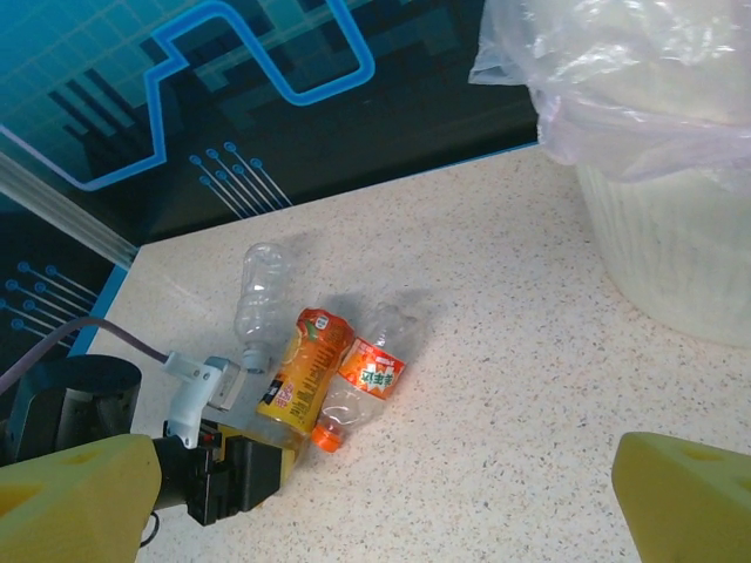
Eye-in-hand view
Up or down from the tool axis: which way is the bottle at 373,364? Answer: down
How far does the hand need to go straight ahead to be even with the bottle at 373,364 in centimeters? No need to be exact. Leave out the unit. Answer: 29
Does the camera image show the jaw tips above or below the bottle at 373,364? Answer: below
